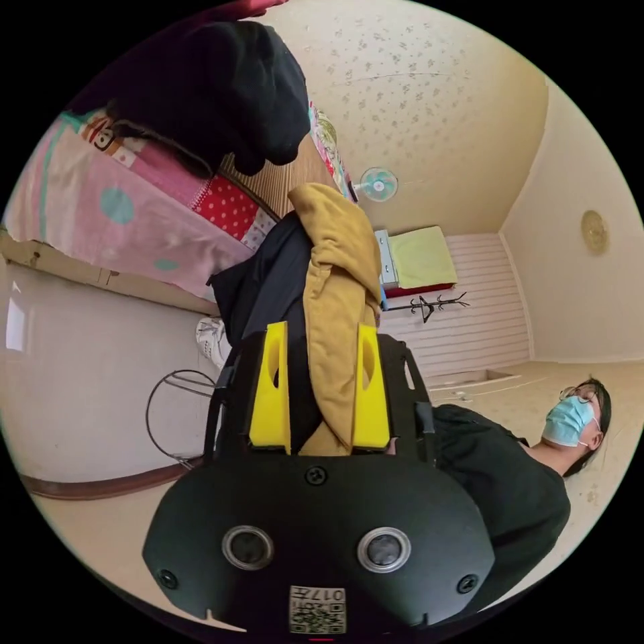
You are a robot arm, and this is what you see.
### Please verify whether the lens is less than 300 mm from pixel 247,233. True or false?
False

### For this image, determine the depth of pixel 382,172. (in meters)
About 1.697 m

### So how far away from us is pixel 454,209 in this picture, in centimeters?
About 243.9 cm

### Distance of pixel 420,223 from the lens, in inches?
About 115.6 in

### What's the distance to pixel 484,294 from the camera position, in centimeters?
About 282.6 cm

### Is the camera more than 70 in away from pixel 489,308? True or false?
True

